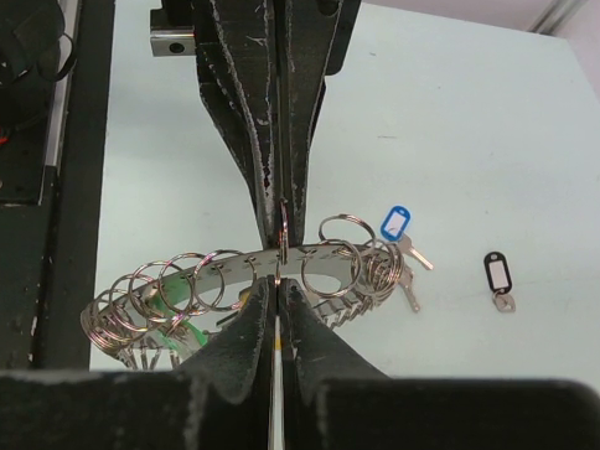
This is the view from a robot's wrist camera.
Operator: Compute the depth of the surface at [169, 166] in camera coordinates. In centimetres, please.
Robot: 48 cm
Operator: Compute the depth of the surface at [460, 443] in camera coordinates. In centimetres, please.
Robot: 3 cm
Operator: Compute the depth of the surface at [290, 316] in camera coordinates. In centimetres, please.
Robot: 11 cm
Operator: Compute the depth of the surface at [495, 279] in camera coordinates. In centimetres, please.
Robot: 52 cm
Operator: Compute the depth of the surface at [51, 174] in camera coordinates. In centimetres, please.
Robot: 43 cm
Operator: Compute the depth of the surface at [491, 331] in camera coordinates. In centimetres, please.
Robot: 49 cm
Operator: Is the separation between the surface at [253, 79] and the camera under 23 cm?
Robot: yes
